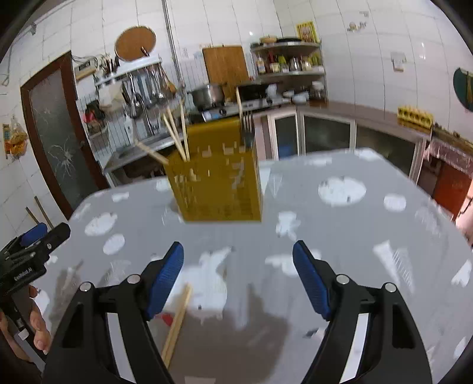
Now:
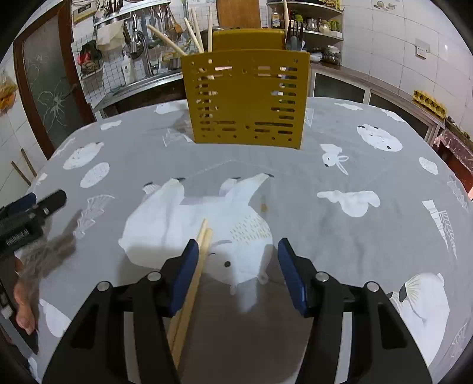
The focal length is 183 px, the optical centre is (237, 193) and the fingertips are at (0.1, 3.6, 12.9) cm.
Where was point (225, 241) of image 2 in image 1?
[199, 295]
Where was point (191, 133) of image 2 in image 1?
[181, 214]
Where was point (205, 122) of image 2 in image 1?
[188, 207]
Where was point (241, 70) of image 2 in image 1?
[207, 170]
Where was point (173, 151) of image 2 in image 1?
[169, 230]
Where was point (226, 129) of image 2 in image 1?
[203, 213]
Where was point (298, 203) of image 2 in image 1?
[249, 269]
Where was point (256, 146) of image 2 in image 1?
[227, 222]
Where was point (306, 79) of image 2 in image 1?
[252, 170]
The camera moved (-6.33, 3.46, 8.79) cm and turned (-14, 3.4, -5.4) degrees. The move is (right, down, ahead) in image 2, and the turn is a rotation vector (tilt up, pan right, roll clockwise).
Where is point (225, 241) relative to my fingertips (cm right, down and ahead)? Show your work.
Match in image 1: (199, 295)
Lens distortion: too large to triangulate
Depth ≈ 14.5 cm
Right of the camera = (x - centre x) × depth / focal length = (225 - 237) × 14.5 / 183 = -1.0 cm
Down from the camera = (y - centre y) × depth / focal length = (241 - 193) × 14.5 / 183 = 3.8 cm
From the fingertips = (right, down, depth) - fingertips = (-1.0, 3.8, 14.5) - (0.1, 3.6, 12.9) = (-1.1, 0.2, 1.6) cm
Between the fingers? maybe
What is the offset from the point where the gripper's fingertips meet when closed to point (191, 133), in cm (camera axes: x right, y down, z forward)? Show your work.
Match in image 1: (181, 214)
Lens distortion: too large to triangulate
Depth ≈ 27.4 cm
Right of the camera ≈ -7.3 cm
Down from the camera ≈ -9.7 cm
From the fingertips = (right, down, depth) - fingertips = (-7.3, -9.7, 27.4) - (0.1, 3.6, 12.9) = (-7.4, -13.3, 14.5) cm
Between the fingers? no
